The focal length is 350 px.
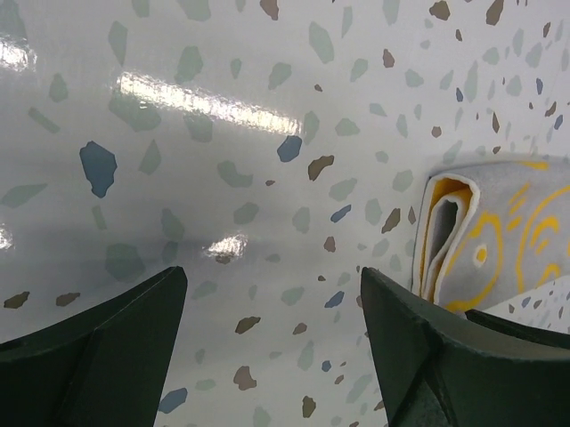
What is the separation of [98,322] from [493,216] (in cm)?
27.2

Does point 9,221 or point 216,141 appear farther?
point 216,141

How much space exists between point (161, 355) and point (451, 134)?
0.230 m

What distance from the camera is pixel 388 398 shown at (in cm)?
10.8

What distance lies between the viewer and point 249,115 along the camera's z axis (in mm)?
165

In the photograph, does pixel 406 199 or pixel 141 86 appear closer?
pixel 141 86

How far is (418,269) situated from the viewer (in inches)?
10.32

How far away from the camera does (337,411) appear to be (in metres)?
0.254

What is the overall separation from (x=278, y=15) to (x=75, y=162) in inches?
4.32

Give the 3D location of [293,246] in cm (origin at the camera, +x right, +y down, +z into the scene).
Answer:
(0.2, 1.7, 19.7)

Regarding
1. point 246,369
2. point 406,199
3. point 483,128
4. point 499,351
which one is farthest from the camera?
point 483,128

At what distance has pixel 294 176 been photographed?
18.6 cm

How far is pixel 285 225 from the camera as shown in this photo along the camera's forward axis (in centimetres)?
19.0

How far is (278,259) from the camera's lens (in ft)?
0.635

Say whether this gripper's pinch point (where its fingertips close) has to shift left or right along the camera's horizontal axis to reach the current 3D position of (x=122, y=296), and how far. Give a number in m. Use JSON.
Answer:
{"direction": "left", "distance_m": 0.043}

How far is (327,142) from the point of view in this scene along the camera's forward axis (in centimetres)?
19.2

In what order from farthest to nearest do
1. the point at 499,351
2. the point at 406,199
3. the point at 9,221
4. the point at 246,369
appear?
1. the point at 406,199
2. the point at 246,369
3. the point at 9,221
4. the point at 499,351

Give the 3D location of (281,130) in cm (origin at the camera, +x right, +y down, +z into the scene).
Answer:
(-0.4, -4.4, 17.6)

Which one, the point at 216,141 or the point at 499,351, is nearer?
the point at 499,351

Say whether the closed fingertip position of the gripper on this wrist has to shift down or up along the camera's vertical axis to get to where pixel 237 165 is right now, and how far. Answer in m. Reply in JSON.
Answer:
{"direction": "up", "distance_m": 0.049}

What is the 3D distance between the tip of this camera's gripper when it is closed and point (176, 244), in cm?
4.8

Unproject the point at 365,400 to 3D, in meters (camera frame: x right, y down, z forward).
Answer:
(0.058, 0.144, 0.269)

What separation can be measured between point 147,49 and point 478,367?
0.491 feet

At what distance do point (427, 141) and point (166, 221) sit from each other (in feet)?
0.579

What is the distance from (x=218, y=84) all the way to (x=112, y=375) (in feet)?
0.395

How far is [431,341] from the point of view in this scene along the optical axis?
7.6 cm

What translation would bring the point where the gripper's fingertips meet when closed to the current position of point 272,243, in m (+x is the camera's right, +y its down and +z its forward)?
(-0.001, -0.010, 0.041)
